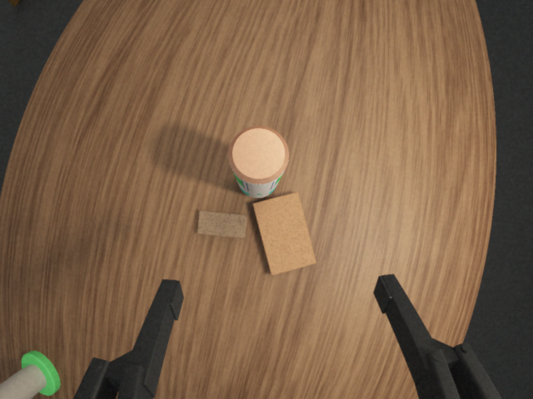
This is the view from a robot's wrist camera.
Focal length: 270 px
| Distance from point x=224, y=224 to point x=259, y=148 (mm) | 148 |
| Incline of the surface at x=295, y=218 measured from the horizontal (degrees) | 0 |
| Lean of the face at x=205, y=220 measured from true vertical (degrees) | 90 |
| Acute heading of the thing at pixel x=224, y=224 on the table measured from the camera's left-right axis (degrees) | 5 |
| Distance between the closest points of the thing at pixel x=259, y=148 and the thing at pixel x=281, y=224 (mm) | 5 |
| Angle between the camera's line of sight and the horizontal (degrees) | 84 |
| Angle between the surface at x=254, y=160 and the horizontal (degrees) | 0 |
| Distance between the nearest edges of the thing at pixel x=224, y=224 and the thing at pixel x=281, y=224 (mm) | 11 |
